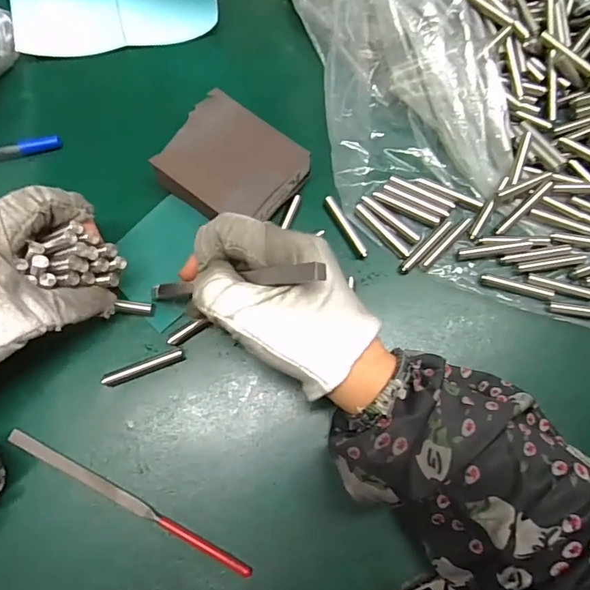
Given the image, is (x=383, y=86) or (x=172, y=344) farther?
(x=383, y=86)

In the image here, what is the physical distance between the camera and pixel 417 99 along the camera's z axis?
0.317 metres

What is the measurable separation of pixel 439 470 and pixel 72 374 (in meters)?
0.218

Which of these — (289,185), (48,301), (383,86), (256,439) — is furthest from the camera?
(383,86)

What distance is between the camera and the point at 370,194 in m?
0.310

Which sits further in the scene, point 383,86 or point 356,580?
point 383,86

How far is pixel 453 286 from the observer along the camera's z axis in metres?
0.293

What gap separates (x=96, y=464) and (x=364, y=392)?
0.163m

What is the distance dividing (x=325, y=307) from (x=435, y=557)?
0.147 metres

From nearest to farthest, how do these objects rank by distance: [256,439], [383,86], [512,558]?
[512,558], [256,439], [383,86]

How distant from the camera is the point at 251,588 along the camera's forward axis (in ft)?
0.803

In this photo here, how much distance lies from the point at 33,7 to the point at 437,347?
0.370 m

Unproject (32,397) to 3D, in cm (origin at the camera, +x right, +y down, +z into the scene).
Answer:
(-15.4, 6.1, 27.6)

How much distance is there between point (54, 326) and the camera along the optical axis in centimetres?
24.6

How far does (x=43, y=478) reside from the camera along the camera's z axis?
258 mm

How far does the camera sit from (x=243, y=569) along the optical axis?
24.3cm

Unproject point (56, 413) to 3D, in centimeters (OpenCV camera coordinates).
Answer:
(-13.9, 7.0, 27.3)

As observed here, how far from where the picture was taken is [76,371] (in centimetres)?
28.1

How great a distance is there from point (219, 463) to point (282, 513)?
0.154 ft

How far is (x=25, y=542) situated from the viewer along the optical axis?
0.250 m

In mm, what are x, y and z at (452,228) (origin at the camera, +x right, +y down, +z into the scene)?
(107, -45, 301)

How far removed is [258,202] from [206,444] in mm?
147

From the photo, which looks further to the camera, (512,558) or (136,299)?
(136,299)
